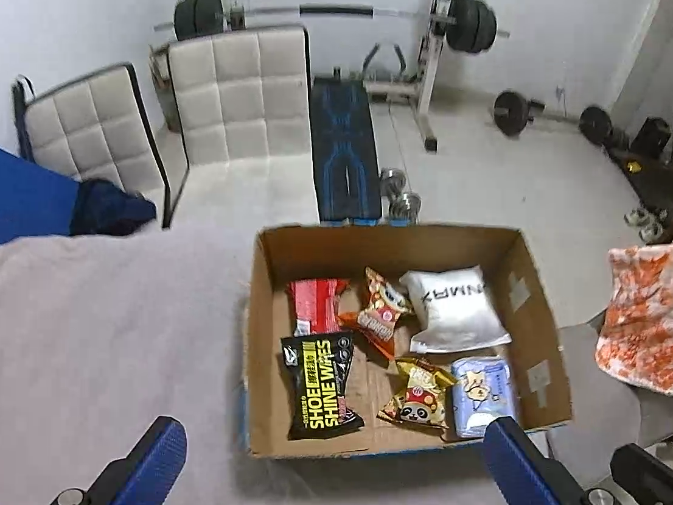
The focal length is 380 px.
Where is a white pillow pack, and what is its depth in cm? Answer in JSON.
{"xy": [456, 312], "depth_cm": 43.1}
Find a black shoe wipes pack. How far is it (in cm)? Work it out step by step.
Location: (322, 388)
Edge pixels: (317, 333), (327, 437)
Size in the image = √((327 - 317)² + (437 - 333)²) = 104 px
Actual size ≈ 12.1 cm
Depth = focal length · actual size / size in the image = 380 · 12.1 / 104 = 44.2 cm
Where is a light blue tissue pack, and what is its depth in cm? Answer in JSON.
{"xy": [483, 394], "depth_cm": 41.3}
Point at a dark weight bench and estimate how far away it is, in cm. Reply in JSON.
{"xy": [346, 159], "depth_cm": 149.8}
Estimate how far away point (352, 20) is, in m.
1.552
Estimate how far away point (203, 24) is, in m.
1.244
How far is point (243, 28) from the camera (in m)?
0.786
